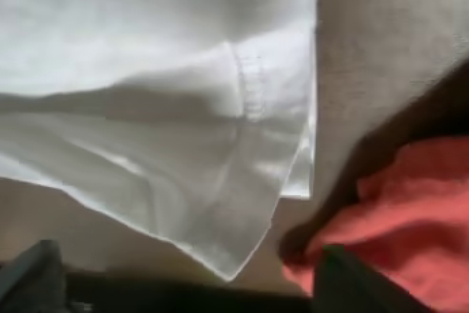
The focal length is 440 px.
Should the end effector go left or right so it's aligned with the white cloth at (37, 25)? Should be left.
How far ahead along the tool axis is the white cloth from the TCP? Still 5.7 cm.
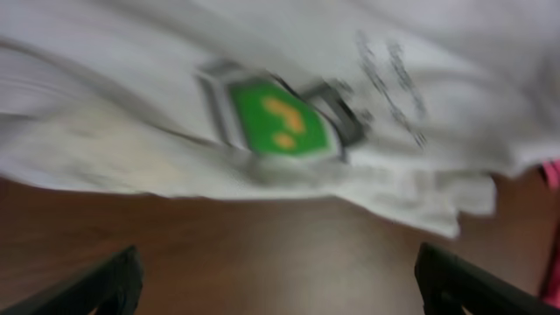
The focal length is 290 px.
Should the end effector go left or right so it's aligned with the white cloth at (84, 143)? Should be left.
How far ahead along the tool axis is the white cloth at (84, 143) from the TCP? Still 9.3 cm.
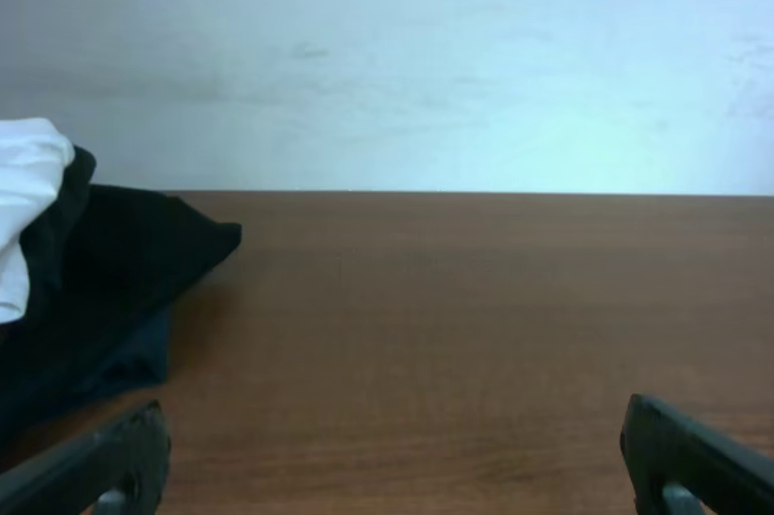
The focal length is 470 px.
Should the end effector go left or right so it's aligned with the white cloth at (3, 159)? Should be left.
How far ahead along the tool axis is the white cloth from the TCP? Still 23.8 cm.
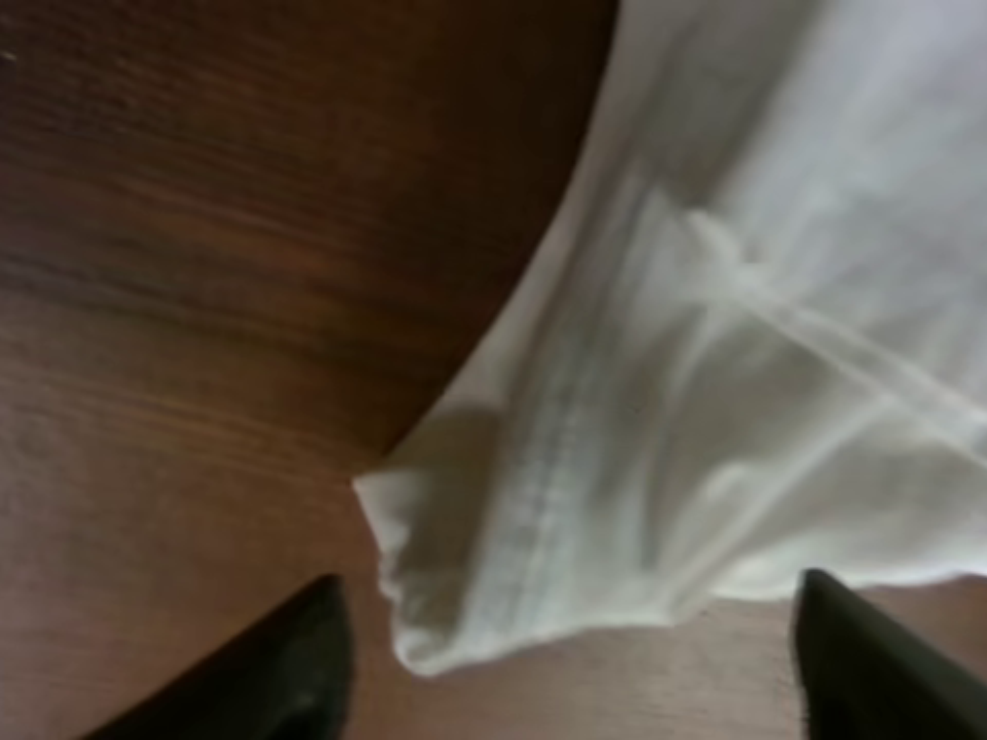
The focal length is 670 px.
Should the end effector go left or right so it's aligned with the white cloth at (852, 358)? Should be right.
How far ahead along the tool axis is the white cloth from the TCP? Still 5.3 cm.
